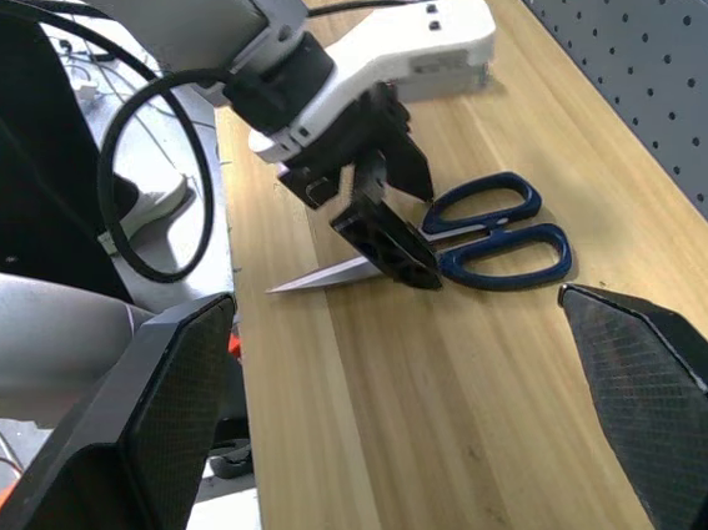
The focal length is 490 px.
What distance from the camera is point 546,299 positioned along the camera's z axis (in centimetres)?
27.6

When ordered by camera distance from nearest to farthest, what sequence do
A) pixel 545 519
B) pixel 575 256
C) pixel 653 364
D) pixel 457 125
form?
pixel 653 364, pixel 545 519, pixel 575 256, pixel 457 125

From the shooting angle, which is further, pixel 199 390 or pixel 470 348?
pixel 470 348

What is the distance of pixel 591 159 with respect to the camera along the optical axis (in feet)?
1.100

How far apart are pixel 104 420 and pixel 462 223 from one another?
0.869 ft

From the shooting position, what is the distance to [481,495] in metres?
0.230

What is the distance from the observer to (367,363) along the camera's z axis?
273mm

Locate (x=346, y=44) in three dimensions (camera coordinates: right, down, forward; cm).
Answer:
(-0.3, -10.3, 22.7)

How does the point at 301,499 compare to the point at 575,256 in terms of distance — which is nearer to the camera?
the point at 301,499

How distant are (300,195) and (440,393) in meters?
0.131

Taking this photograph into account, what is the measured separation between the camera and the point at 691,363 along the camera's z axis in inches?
2.69

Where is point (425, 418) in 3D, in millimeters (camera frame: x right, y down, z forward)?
(37, 79, 252)

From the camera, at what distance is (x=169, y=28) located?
0.653 feet

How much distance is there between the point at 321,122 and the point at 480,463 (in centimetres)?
18.0

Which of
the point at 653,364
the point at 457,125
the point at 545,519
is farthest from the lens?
the point at 457,125

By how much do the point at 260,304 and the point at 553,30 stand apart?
33.0cm

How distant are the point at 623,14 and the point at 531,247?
0.175 m

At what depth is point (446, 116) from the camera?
37.1 centimetres

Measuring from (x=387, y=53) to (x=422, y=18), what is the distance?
0.025 meters

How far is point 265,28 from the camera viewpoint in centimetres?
20.6

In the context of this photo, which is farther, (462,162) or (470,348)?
(462,162)

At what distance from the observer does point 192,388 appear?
80 mm

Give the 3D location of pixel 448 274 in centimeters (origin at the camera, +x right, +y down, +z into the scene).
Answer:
(5.6, 0.6, 28.7)
